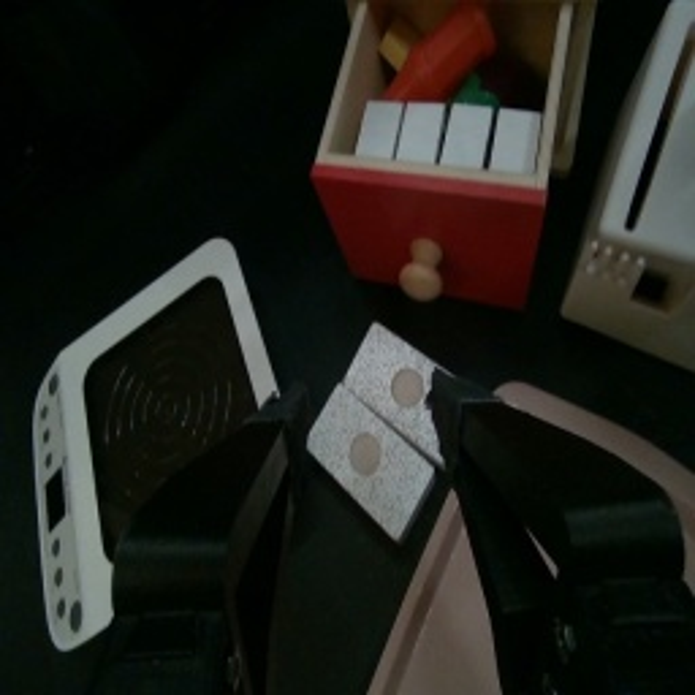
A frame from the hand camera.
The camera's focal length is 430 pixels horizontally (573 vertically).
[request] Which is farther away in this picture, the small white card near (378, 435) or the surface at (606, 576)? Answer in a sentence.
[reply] That's the small white card near (378, 435).
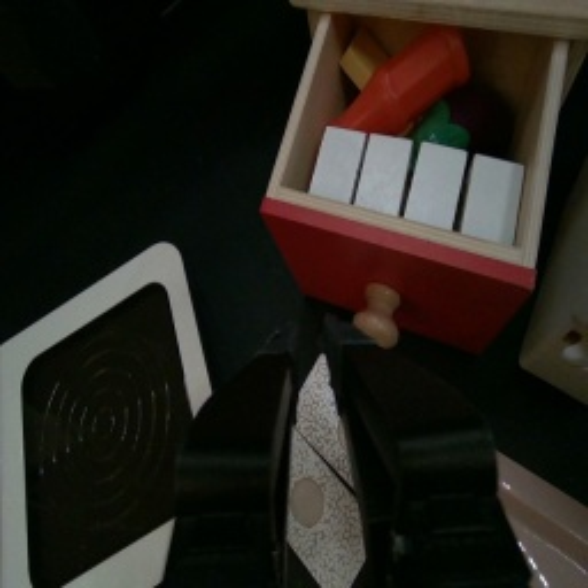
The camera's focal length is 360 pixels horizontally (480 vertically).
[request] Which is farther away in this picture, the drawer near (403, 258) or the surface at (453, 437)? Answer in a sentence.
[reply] That's the drawer near (403, 258).
